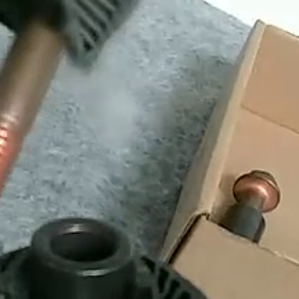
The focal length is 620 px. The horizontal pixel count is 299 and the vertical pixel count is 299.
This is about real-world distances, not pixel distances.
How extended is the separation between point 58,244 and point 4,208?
0.121 m

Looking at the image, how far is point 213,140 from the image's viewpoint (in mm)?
244

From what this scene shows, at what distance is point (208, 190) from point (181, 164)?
0.291 ft

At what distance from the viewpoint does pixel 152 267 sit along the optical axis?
12.0 centimetres

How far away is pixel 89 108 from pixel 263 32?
9.7 cm

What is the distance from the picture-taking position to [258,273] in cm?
20.4

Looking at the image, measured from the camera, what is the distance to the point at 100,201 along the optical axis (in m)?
0.258

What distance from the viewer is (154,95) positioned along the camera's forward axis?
328 mm

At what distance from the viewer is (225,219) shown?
259 millimetres

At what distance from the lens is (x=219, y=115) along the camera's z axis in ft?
0.876

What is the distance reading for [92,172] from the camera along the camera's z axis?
0.268 m

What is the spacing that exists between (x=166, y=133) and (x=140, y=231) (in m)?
0.070

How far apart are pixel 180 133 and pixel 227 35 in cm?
12.0

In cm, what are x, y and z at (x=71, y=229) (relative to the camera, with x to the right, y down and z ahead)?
(-1.5, 1.6, 12.2)

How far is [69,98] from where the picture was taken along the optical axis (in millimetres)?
300

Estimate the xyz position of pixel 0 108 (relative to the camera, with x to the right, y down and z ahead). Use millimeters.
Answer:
(-26, -7, 108)

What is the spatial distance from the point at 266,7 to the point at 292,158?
13.7 cm

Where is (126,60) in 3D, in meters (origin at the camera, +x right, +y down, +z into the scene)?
(-0.013, -0.049, 0.344)
